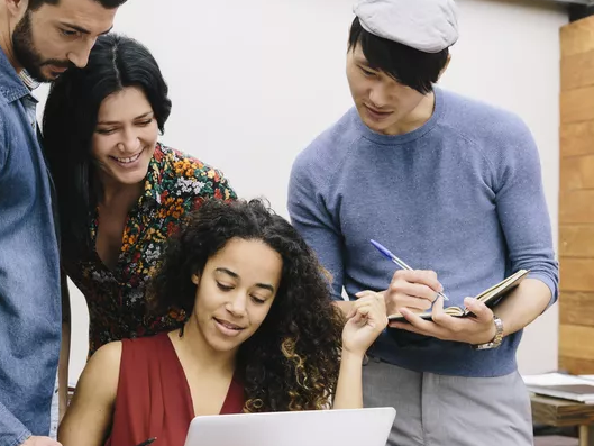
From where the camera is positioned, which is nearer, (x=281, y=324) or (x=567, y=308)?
(x=281, y=324)

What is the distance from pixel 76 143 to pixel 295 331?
0.57 m

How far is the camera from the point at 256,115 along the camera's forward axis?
13.5 ft

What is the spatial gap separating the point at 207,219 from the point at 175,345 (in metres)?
0.27

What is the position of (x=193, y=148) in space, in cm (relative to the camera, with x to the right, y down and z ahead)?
(-40, -29, 401)

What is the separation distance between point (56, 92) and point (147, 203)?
298mm

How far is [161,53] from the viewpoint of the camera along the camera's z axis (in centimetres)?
391

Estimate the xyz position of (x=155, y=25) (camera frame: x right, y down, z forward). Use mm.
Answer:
(-537, -749, 3881)

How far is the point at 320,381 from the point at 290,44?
233 cm

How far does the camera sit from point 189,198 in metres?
2.20

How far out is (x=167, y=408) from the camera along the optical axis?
1926mm

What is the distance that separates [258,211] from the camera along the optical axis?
6.97 ft

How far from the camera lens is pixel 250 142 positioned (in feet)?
13.5

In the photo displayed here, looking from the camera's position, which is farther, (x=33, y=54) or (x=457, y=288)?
(x=457, y=288)

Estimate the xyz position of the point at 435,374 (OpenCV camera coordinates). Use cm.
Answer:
(26, 29, 197)

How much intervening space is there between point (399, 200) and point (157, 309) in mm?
545

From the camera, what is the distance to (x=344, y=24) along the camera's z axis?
426cm

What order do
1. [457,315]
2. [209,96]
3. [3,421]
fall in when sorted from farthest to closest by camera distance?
1. [209,96]
2. [457,315]
3. [3,421]

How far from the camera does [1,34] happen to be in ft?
5.64

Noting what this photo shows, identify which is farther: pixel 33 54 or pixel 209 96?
pixel 209 96

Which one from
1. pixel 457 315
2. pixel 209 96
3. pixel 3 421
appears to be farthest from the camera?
pixel 209 96

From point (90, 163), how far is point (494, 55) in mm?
2908

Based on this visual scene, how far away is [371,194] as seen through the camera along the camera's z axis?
6.66 feet
